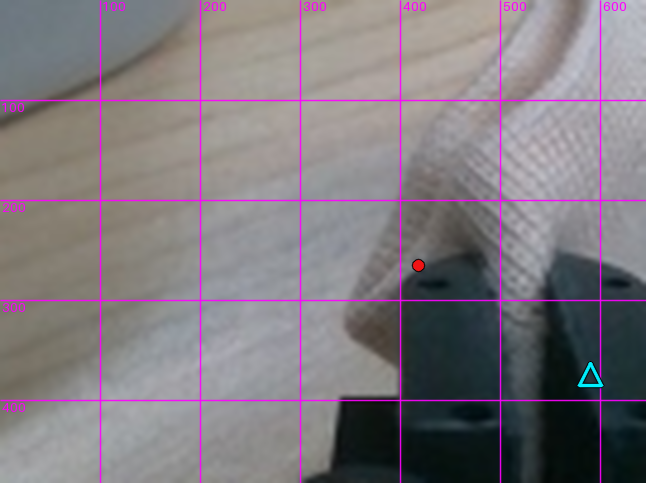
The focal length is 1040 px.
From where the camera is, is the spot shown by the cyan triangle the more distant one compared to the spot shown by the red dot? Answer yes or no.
No
